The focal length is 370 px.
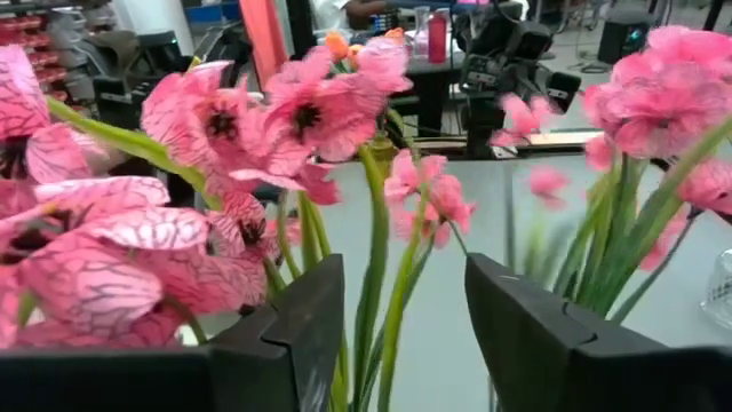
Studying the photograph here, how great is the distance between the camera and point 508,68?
572mm

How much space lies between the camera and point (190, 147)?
11.7 cm

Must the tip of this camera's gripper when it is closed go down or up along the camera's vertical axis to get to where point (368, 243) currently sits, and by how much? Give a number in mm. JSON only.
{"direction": "down", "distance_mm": 42}

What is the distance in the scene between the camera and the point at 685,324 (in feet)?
1.488

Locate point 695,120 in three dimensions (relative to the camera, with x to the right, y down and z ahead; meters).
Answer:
(0.121, -0.033, 0.137)

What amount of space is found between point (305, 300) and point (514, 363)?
4.5 cm

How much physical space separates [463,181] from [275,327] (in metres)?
0.791

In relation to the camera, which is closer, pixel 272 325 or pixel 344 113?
pixel 272 325

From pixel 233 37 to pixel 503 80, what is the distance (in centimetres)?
70.5

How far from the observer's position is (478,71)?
0.573m

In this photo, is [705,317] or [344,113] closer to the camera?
[344,113]

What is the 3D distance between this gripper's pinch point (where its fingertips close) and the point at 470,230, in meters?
0.576

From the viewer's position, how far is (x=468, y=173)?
0.849 metres

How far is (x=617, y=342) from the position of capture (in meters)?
0.058

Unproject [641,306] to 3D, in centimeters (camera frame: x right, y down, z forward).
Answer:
(35.8, 12.9, 48.6)

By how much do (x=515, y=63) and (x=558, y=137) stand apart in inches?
17.50

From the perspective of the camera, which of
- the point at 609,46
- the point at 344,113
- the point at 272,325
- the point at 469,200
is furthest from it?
the point at 609,46

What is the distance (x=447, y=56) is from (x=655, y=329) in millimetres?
878

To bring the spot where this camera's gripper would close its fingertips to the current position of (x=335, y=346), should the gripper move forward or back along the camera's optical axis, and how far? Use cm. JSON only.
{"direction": "back", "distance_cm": 2.1}

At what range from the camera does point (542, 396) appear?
0.066 m

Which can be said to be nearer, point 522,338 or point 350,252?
point 522,338

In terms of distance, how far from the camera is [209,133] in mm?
118

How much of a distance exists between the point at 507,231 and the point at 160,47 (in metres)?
0.707

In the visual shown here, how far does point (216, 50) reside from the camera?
896mm

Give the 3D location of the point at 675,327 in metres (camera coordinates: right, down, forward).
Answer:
(0.376, 0.147, 0.452)

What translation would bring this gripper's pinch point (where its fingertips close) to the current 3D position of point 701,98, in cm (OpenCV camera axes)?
(11.2, -6.0, 2.7)

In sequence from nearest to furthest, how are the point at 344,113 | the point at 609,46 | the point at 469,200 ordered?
the point at 344,113 < the point at 469,200 < the point at 609,46
